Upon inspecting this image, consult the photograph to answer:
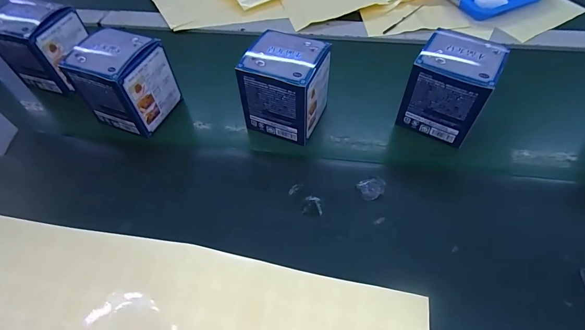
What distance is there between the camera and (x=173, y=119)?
0.431 meters

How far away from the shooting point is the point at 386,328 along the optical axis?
0.907 ft

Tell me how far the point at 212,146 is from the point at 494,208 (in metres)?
0.348

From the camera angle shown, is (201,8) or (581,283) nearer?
(581,283)

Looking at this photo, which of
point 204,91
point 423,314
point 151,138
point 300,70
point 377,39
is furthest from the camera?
point 204,91

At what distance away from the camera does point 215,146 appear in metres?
0.429

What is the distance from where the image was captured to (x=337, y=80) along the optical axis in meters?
0.571

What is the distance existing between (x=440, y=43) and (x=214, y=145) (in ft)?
0.971

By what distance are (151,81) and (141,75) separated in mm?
18

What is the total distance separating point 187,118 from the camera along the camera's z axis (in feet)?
1.427

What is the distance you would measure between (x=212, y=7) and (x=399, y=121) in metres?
0.400

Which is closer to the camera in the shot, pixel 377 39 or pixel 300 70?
pixel 300 70

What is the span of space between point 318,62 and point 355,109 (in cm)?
27.5

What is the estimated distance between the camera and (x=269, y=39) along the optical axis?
367 millimetres

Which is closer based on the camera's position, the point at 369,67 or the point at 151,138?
the point at 151,138

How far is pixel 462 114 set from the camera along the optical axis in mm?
353

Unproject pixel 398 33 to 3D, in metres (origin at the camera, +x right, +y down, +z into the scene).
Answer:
(0.171, -0.213, 0.525)

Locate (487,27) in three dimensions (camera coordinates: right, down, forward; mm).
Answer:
(312, -219, 518)

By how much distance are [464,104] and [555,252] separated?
16.6 centimetres

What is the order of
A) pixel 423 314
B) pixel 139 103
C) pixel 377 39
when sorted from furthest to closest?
pixel 377 39 > pixel 139 103 > pixel 423 314

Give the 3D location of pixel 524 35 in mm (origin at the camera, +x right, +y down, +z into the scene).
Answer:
(359, -200, 502)

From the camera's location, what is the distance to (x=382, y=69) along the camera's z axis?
56.8cm

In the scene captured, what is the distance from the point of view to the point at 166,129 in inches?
16.75
